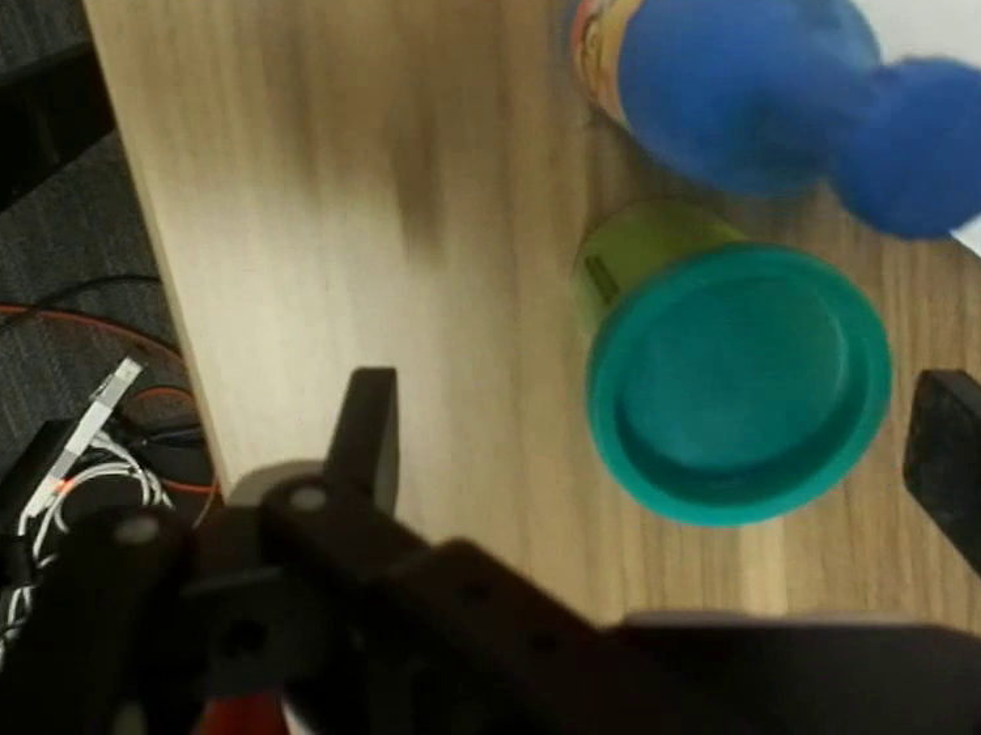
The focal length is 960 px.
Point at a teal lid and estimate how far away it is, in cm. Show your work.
Location: (742, 353)
Opposite edges: (601, 453), (876, 315)
Span in pixels = sqrt((876 - 601)**2 + (453 - 315)**2) = 308 px
Actual span ~ 5.0 cm
Depth = focal length * actual span / span in pixels = 960 * 5.0 / 308 = 15.6 cm
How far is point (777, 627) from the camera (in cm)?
9.6
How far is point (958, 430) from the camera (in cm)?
14.3
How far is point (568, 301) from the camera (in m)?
0.211
